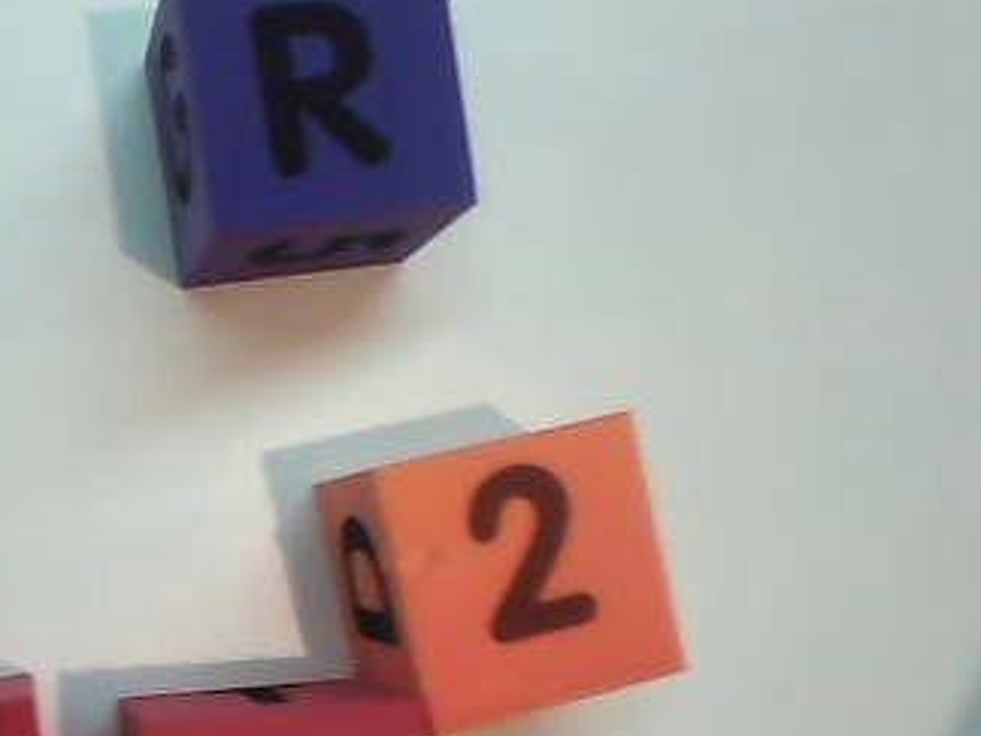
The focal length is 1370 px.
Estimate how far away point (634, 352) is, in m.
0.312
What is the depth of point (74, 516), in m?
0.285
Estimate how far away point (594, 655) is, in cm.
25.1
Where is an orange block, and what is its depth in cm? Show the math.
Position in the image: (501, 576)
Endpoints: (346, 613), (659, 543)
Span in pixels = sqrt((659 - 346)^2 + (613 - 543)^2) = 321 px
True span: about 6.3 cm
Depth = focal length * true span / span in pixels = 1370 * 6.3 / 321 = 26.9 cm
